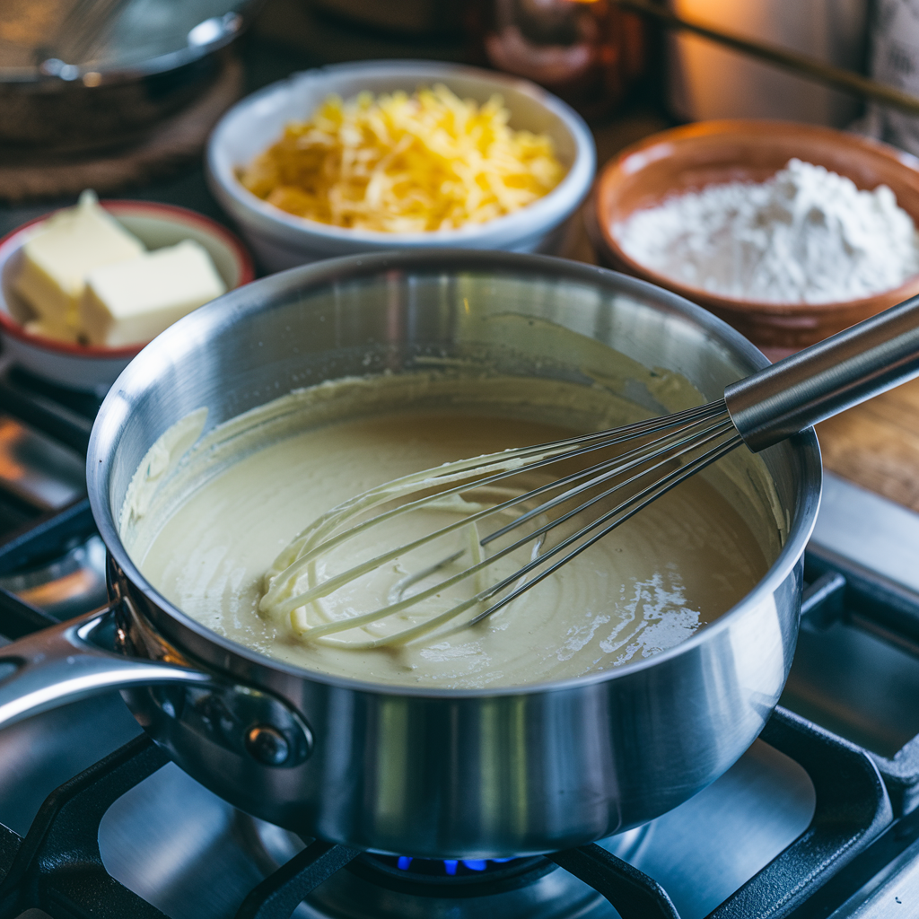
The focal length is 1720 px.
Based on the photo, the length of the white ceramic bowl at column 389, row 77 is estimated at 15 cm.
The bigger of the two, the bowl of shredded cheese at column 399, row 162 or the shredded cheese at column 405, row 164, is the bowl of shredded cheese.
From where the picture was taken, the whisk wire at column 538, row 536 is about 48 cm away.
